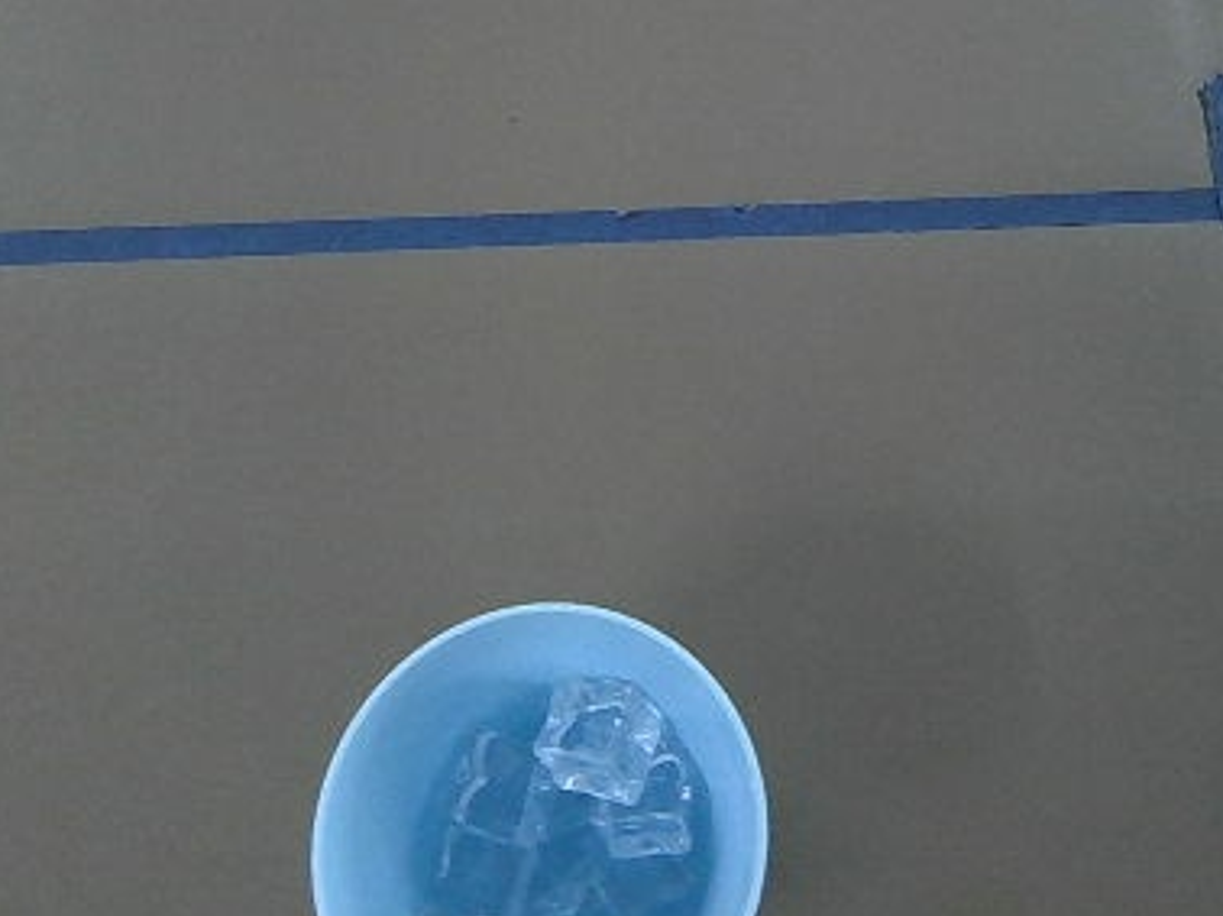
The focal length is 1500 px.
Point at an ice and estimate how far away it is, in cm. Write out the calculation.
Pixel: (600, 746)
Edges: (547, 720), (655, 754)
Size in pixels = √((655 − 547)² + (754 − 720)²) = 113 px
Physical size ≈ 2.3 cm
Distance from the camera = focal length × physical size ÷ size in pixels = 1500 × 2.3 ÷ 113 = 30.5 cm
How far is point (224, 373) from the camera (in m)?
0.378
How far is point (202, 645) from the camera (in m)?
0.348
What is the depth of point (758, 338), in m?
0.386
